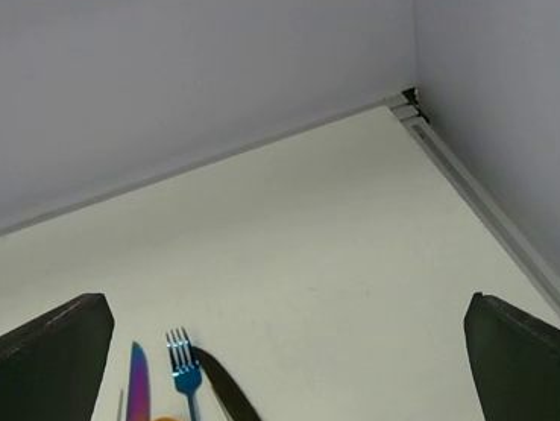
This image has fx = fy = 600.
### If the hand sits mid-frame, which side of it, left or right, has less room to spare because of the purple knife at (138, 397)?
left

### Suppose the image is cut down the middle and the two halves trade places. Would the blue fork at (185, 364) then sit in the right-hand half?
yes

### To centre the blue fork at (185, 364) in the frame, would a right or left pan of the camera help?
left

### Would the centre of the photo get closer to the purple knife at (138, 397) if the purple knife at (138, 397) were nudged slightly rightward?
yes

